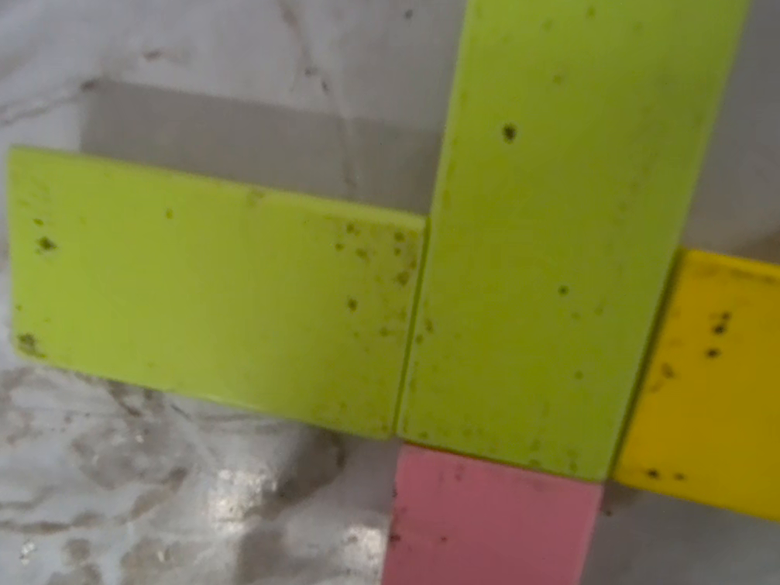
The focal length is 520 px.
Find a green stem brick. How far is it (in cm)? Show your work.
Location: (582, 196)
Endpoints: (438, 167), (687, 214)
Size in pixels = sqrt((687 - 438)**2 + (214 - 167)**2) = 253 px
Real size ~ 2.9 cm
Depth = focal length * real size / size in pixels = 520 * 2.9 / 253 = 6.0 cm
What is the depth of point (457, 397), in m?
0.07
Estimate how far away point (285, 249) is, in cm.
6.9
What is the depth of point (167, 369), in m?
0.08
